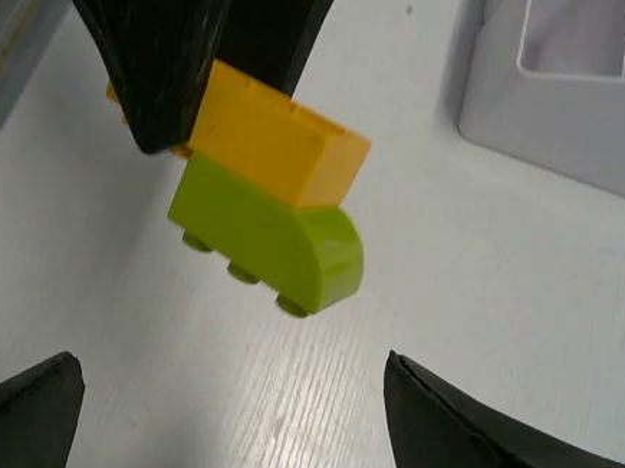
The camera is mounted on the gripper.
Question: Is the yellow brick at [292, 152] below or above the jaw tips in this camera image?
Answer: Above

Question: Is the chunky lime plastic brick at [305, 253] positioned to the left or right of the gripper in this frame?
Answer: Right

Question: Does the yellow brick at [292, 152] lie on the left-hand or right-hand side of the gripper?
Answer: Right

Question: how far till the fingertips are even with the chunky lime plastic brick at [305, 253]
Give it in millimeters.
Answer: 11 millimeters

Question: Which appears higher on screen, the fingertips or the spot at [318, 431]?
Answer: The fingertips

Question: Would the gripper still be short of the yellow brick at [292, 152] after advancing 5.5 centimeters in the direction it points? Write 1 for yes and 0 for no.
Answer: 0

